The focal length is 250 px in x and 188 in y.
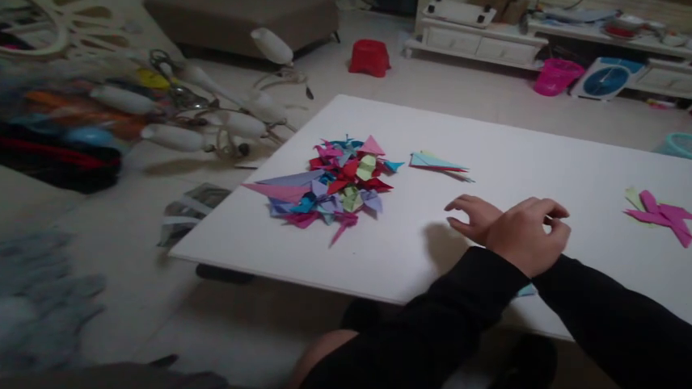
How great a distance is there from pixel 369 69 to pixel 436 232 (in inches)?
61.06

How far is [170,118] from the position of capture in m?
1.349

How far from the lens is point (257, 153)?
1262mm

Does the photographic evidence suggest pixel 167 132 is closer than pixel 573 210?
No

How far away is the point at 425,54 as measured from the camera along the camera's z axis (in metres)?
1.761

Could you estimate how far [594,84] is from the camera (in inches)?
48.52

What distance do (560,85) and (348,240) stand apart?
2.036 metres

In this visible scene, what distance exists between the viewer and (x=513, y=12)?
1.260 meters

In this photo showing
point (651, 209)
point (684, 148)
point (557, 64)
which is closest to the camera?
point (651, 209)

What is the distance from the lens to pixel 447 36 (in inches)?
55.44

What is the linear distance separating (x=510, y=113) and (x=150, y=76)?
1.895m

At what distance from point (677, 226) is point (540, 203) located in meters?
0.577

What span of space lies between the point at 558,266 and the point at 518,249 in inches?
4.17

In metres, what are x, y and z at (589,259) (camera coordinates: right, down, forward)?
(0.503, 0.188, 0.428)

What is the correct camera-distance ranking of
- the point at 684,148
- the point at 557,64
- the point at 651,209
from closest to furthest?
the point at 651,209 → the point at 684,148 → the point at 557,64

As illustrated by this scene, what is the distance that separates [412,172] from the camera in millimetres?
571

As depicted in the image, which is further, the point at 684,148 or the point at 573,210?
the point at 684,148

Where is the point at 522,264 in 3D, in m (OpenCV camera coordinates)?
(0.177, 0.096, 0.226)

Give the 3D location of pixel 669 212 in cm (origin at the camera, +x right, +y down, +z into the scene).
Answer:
(77.8, 7.1, 42.7)

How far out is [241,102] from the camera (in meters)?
0.968

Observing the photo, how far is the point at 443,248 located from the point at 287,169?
40.4 centimetres

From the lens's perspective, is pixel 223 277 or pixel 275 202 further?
pixel 223 277

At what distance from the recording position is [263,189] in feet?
1.953
